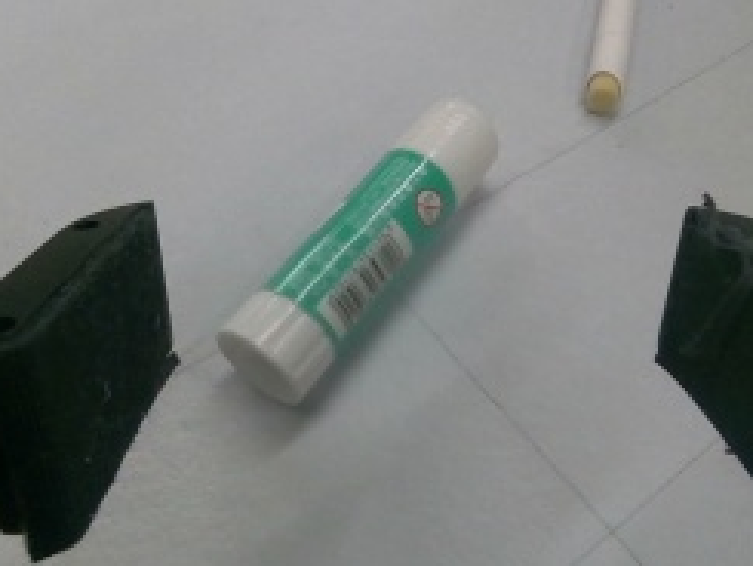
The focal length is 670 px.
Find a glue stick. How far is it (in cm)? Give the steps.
Position in the image: (284, 336)
Edges: (332, 217), (396, 275)
Size in the image = sqrt((396 - 332)**2 + (275 - 217)**2) = 86 px
True size ~ 2.1 cm
Distance from the camera = focal length * true size / size in the image = 670 * 2.1 / 86 = 16.4 cm
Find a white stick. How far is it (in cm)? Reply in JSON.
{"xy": [603, 87], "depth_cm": 21.7}
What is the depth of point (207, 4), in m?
0.26
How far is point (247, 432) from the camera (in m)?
0.16
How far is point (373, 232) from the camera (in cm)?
16.6
